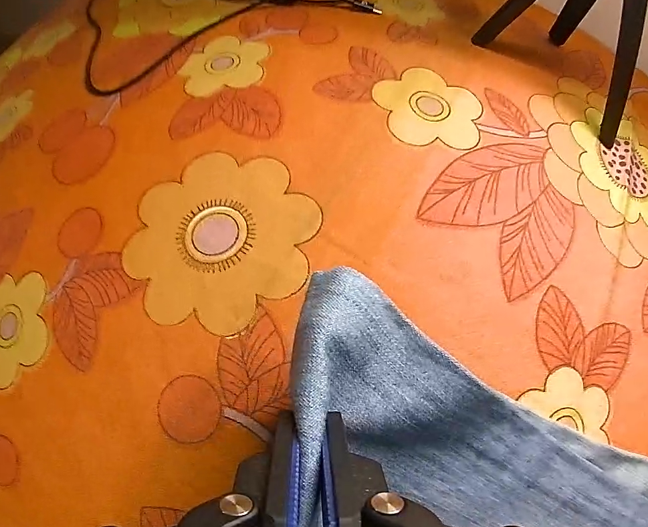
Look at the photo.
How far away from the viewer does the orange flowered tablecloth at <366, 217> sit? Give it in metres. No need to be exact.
Its depth is about 0.23 metres.

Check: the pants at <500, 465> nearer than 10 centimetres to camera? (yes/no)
no

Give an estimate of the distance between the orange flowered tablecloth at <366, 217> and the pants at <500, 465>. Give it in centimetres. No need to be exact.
15 centimetres

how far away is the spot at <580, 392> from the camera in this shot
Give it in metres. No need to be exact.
It's roughly 0.19 metres from the lens.

